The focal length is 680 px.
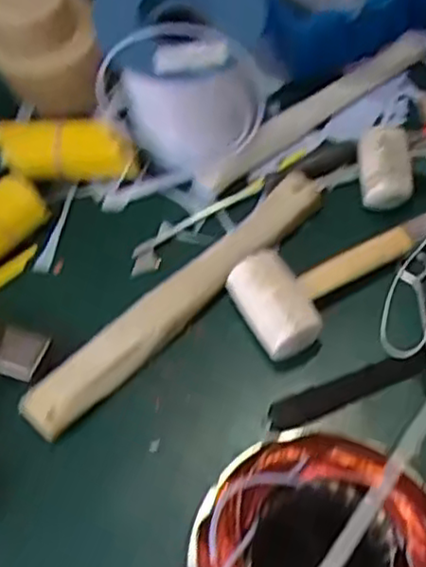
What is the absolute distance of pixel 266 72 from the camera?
77.7cm

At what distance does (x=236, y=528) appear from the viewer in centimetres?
36.8

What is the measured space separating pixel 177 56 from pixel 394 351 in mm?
314

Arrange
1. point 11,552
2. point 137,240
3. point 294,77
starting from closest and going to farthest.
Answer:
point 11,552 < point 137,240 < point 294,77

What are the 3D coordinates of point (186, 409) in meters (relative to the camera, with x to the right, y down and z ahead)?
(-0.022, 0.109, 0.586)

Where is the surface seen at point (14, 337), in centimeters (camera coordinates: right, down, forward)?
(-17.0, 4.9, 61.2)

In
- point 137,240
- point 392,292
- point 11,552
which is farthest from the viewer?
point 137,240

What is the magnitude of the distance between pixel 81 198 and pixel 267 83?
25.0 centimetres

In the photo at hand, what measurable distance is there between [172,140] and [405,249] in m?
0.248

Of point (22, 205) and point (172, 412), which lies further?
point (22, 205)

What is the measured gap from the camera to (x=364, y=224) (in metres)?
0.661

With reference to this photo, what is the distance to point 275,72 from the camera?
0.770m

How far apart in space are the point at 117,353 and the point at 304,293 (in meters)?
0.170

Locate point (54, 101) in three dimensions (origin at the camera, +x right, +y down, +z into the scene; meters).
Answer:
(-0.161, -0.185, 0.754)

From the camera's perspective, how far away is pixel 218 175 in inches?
27.41

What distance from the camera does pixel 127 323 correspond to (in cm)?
59.7

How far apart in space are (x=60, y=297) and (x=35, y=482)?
172mm

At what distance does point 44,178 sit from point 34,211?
0.049m

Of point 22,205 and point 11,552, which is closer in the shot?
point 11,552

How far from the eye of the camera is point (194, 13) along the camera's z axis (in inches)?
25.44

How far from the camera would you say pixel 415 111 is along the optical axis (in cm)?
73.3

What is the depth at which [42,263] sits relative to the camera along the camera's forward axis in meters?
0.684

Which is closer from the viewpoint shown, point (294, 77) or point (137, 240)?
point (137, 240)
